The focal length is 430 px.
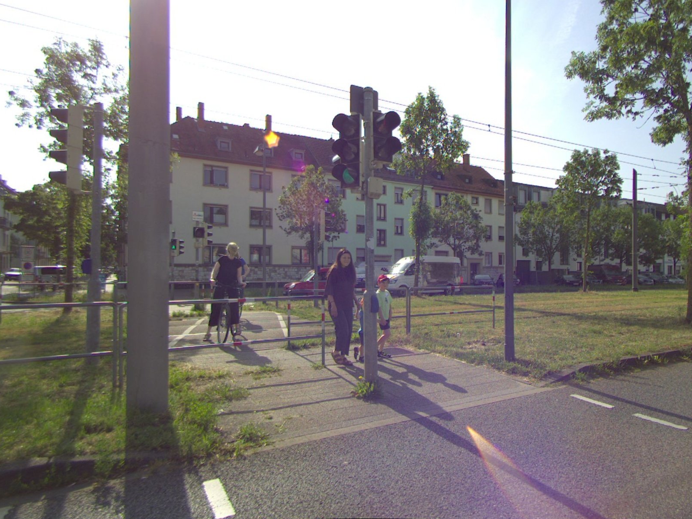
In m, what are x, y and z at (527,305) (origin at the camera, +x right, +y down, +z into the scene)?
(6.35, 1.55, 14.52)

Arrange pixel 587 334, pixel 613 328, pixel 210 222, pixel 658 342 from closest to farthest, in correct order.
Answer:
pixel 658 342 → pixel 587 334 → pixel 613 328 → pixel 210 222

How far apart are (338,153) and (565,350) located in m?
4.56

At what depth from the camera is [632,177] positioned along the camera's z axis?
29342 mm

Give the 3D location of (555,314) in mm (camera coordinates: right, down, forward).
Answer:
(6009, 1503, 11919)

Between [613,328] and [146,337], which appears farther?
[613,328]

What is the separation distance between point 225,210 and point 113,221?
12.3 m

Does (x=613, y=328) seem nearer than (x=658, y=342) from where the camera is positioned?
No

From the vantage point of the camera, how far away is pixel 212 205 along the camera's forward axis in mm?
39762

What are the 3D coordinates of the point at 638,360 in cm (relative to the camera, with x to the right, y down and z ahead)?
(448, 148, 629)

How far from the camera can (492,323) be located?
9.82 meters

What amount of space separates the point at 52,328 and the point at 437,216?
29917mm

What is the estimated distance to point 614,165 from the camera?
84.6 ft

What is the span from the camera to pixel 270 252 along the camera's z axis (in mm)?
37968

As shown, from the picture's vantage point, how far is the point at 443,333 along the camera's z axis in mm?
8564

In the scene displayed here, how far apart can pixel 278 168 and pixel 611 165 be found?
26.0 metres

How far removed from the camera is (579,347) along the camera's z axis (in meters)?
6.68

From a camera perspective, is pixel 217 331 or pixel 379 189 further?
pixel 217 331

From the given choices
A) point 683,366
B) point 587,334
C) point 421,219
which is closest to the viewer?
point 683,366

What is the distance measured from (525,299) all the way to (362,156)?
14700 millimetres

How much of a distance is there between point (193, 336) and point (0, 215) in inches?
2708

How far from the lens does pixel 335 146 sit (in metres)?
4.94

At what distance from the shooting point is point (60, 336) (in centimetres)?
824
